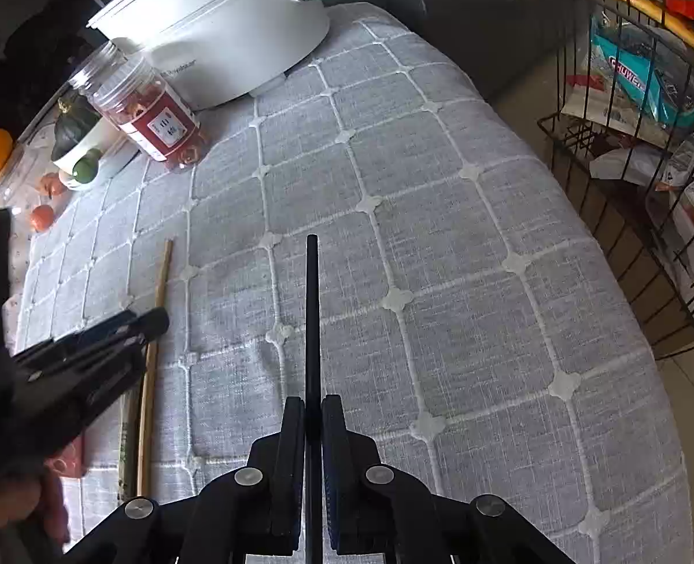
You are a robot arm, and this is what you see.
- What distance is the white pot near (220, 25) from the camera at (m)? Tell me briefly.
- The white pot near (220, 25) sits 0.242 metres from the camera.
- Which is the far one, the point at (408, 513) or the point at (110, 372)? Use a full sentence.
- Depth comparison of the point at (408, 513) and the point at (110, 372): the farther is the point at (110, 372).
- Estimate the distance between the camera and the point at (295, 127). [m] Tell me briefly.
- The scene depth at the point at (295, 127) is 0.286 metres.
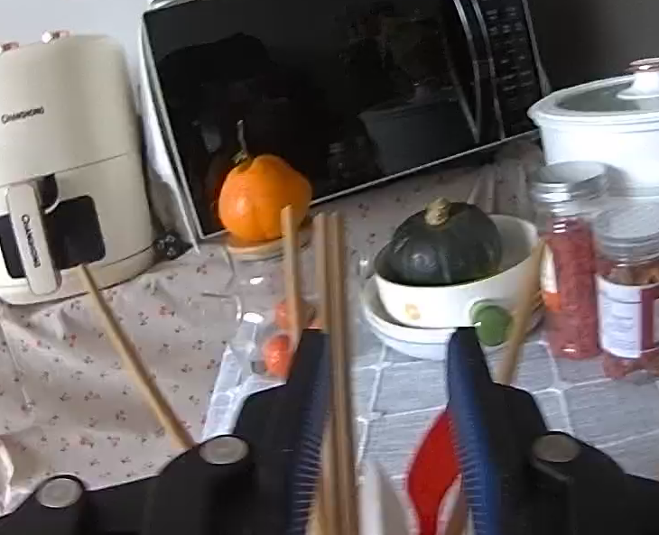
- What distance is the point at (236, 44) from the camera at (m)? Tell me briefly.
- The point at (236, 44) sits 0.523 metres from the camera.
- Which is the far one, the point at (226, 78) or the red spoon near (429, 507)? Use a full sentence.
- Depth comparison of the point at (226, 78) and the red spoon near (429, 507): the farther is the point at (226, 78).
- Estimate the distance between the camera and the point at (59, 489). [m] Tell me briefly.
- The scene depth at the point at (59, 489) is 0.074 metres.
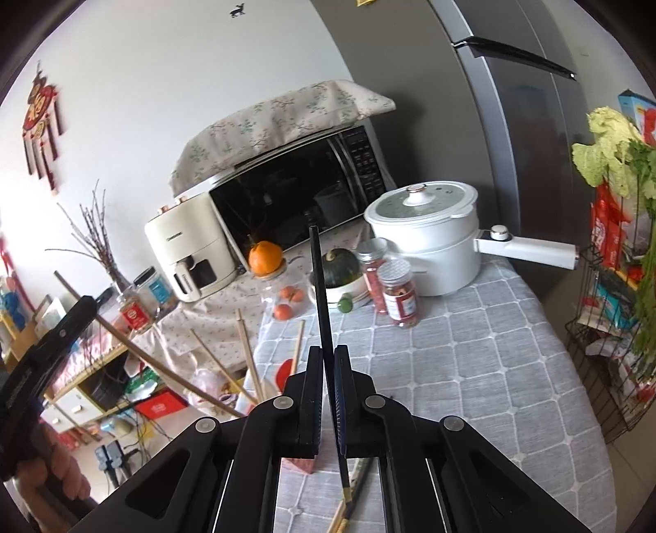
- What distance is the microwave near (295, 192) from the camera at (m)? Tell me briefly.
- The microwave near (295, 192) sits 0.612 metres from the camera.
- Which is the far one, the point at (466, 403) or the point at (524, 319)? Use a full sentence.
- Depth comparison of the point at (466, 403) and the point at (524, 319): the farther is the point at (524, 319).
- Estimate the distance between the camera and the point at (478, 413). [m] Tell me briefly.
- The scene depth at the point at (478, 413) is 0.268 metres.
